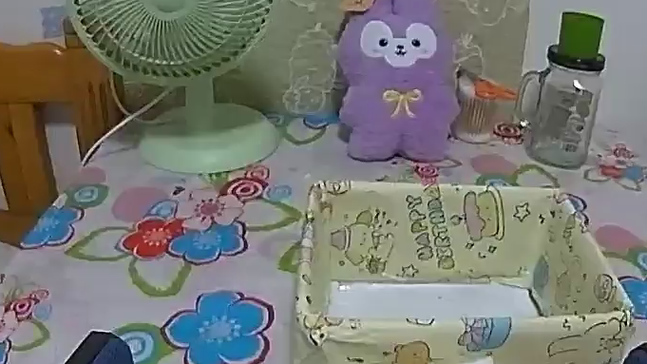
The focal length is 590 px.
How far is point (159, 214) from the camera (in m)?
0.560
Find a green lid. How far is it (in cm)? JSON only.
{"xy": [581, 33], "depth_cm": 64.5}
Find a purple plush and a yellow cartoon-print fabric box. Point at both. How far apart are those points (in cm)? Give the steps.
Purple plush: at (399, 86), depth ≈ 67.5 cm
Yellow cartoon-print fabric box: at (464, 267), depth ≈ 46.3 cm
Offset across the image ≈ 18.0 cm
Depth offset = 67.5 - 46.3 = 21.2 cm
Total distance = sqrt(offset across the image^2 + depth offset^2) = sqrt(18.0^2 + 21.2^2) = 27.8 cm
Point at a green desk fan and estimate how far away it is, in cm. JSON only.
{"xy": [174, 39], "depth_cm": 53.4}
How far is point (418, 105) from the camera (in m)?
0.677
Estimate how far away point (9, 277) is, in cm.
44.5
